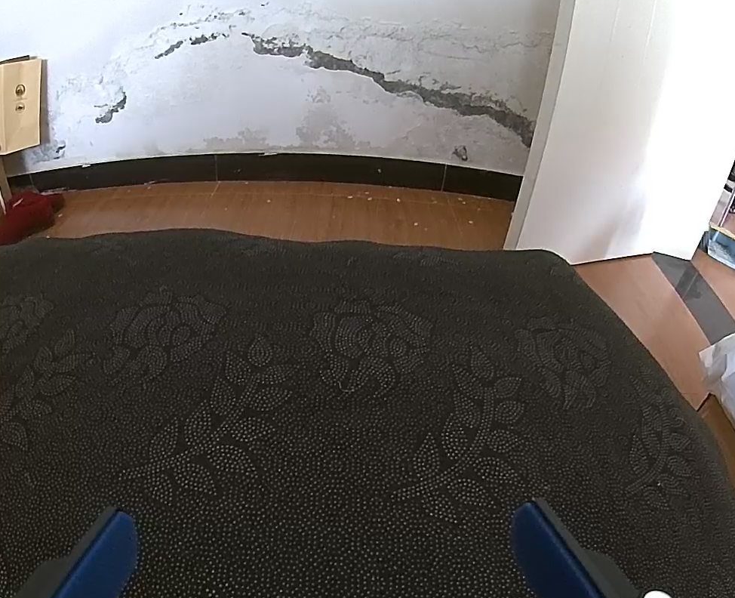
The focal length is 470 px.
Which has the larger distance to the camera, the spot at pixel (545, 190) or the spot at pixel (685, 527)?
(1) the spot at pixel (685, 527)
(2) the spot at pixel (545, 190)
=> (2)
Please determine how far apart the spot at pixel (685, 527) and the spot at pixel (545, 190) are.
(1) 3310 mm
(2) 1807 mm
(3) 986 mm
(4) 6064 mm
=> (3)
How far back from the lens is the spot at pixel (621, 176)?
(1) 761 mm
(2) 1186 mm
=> (2)
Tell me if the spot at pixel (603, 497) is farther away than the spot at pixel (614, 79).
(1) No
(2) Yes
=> (1)
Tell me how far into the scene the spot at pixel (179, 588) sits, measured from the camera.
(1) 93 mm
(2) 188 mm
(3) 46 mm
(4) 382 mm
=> (2)
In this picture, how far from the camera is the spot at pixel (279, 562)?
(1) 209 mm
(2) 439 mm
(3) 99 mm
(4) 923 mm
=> (1)
